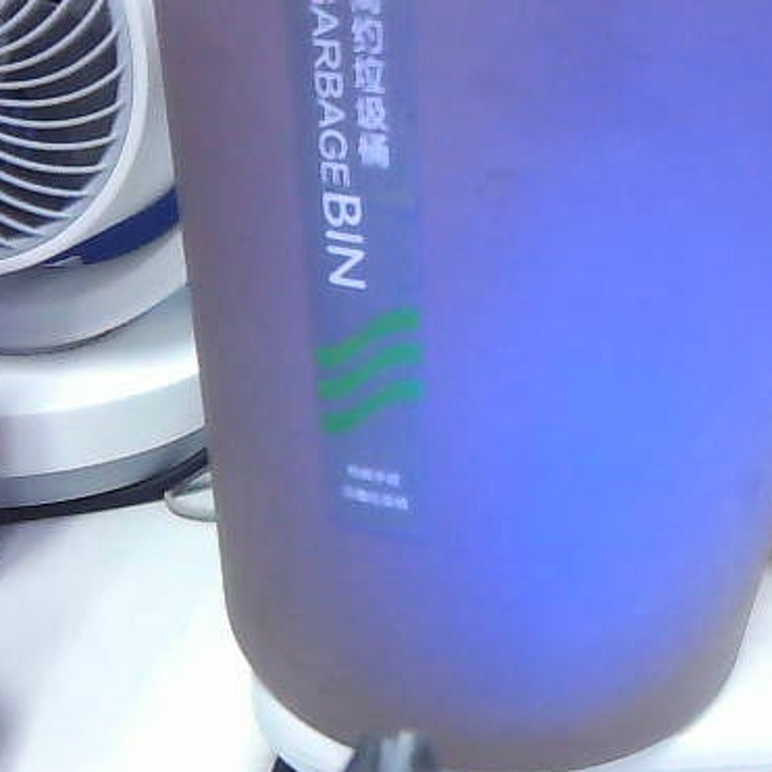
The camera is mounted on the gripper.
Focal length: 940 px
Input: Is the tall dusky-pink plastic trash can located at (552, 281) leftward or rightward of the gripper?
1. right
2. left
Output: 1
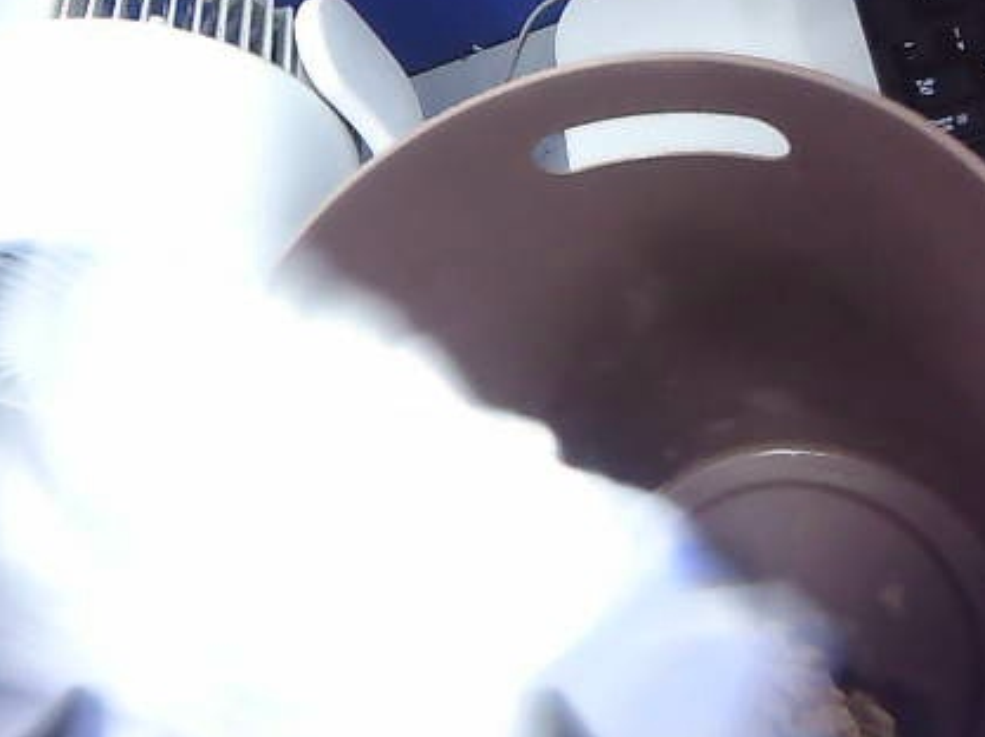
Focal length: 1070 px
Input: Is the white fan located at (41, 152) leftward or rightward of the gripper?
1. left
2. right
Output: 1
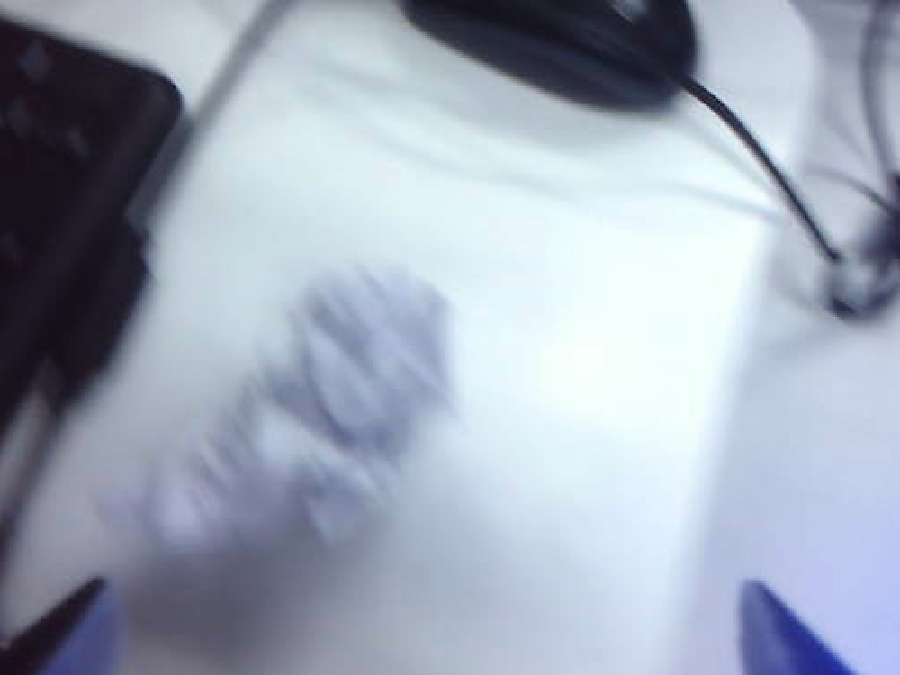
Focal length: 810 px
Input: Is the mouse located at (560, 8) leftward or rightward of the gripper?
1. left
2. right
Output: 2
